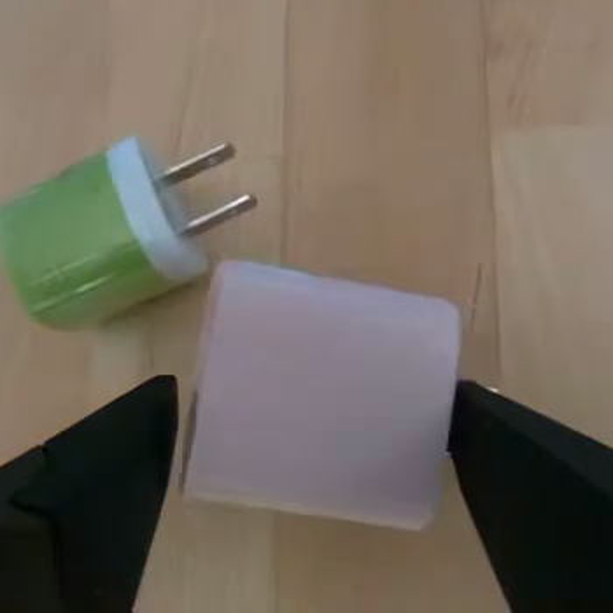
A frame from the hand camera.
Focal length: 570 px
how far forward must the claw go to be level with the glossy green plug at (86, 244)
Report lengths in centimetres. approx. 1.0 cm
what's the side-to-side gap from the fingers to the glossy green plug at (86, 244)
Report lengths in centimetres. left 4.3 cm
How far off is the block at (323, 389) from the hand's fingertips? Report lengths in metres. approx. 0.013 m
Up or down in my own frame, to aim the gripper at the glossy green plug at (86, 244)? up
